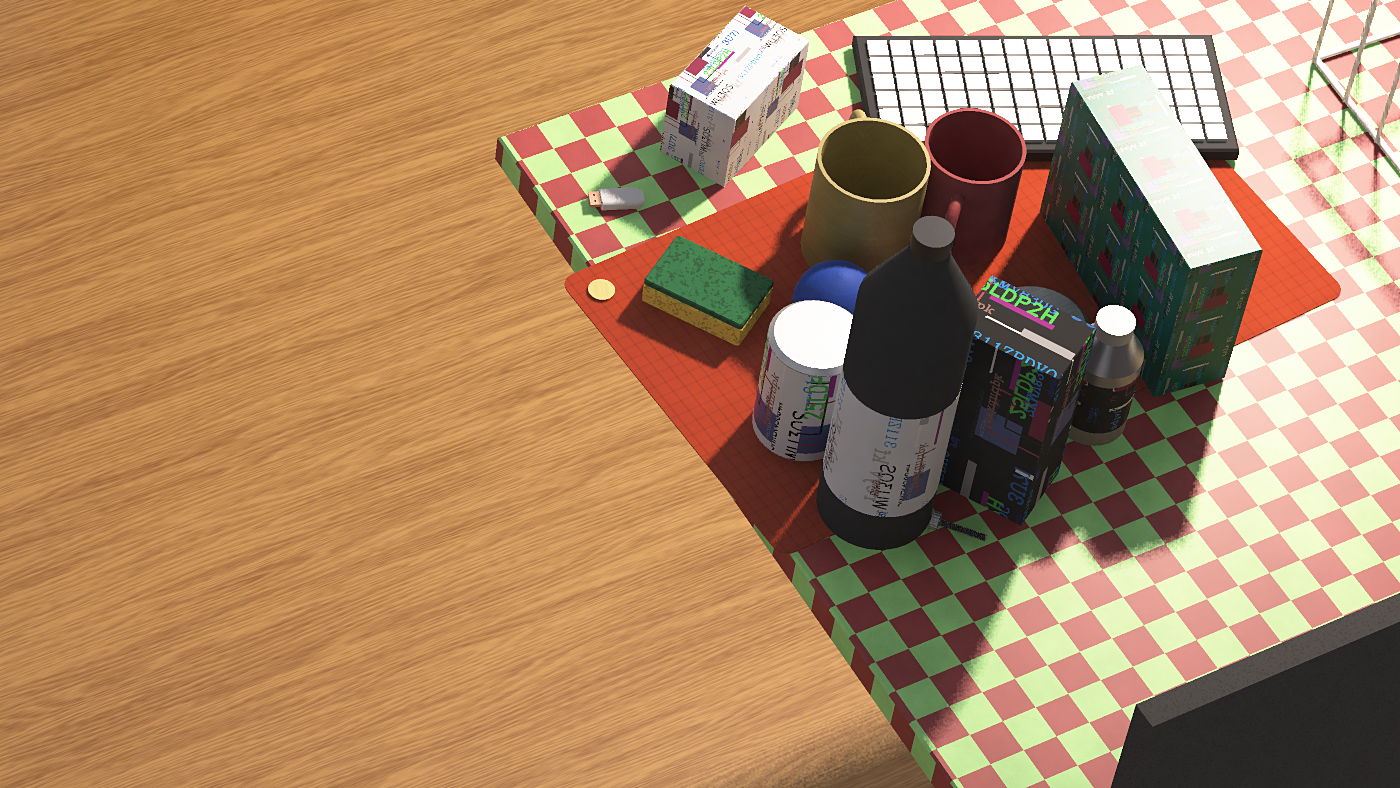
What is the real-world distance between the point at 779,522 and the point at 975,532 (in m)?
0.147

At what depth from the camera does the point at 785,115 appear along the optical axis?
3842 mm

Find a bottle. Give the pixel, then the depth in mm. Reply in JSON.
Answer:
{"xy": [898, 393], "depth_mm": 3438}

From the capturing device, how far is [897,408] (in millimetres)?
3450

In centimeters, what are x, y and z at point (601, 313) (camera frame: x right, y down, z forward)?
(-7.6, -6.2, 369.7)

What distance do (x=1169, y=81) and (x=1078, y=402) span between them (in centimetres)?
38.7

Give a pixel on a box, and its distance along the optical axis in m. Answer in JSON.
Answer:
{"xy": [1150, 227], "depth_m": 3.632}

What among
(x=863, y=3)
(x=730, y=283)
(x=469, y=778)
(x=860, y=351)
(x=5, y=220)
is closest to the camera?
(x=860, y=351)

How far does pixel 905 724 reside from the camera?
3.487 metres

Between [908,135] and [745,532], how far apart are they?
43.02 inches

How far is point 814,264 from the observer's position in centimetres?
374.2

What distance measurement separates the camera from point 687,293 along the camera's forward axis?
368.4cm

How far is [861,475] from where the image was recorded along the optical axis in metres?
3.517

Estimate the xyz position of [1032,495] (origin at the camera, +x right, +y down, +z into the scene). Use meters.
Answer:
(0.250, 0.076, 3.591)

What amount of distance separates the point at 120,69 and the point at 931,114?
145.0 centimetres

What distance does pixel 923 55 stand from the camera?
3.889m

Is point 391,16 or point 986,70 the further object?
point 391,16

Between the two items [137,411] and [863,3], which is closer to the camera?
[137,411]

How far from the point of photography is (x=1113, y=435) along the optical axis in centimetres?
366.3
